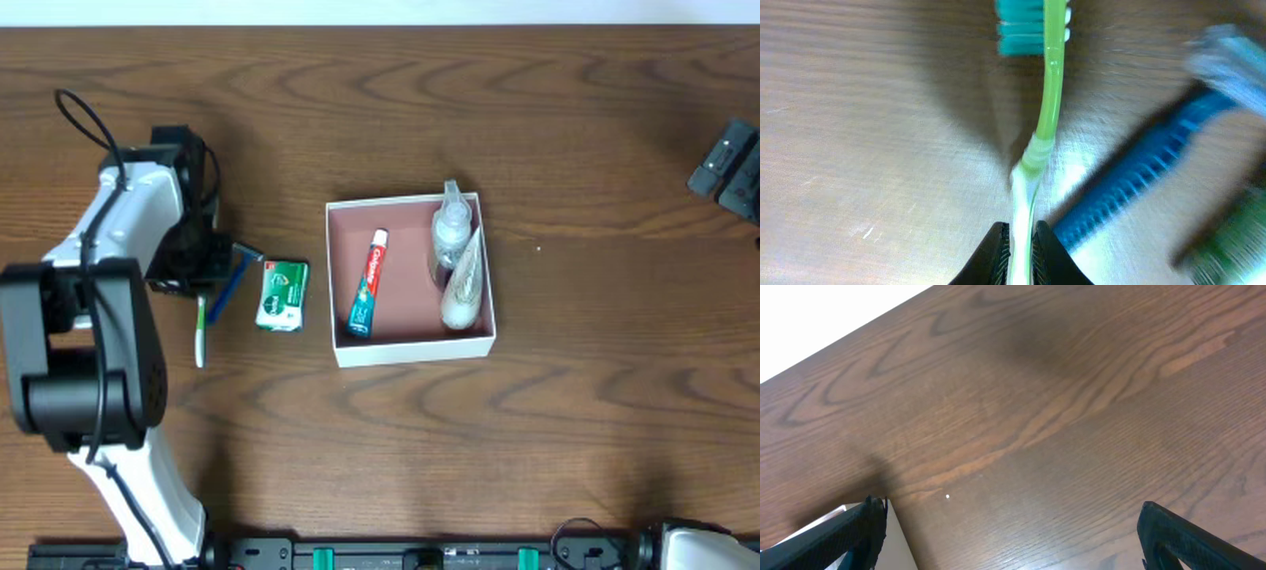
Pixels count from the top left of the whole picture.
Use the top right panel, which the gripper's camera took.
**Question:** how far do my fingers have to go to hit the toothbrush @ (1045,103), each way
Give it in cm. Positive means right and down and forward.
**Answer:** (+1.1, -4.6, +1.3)

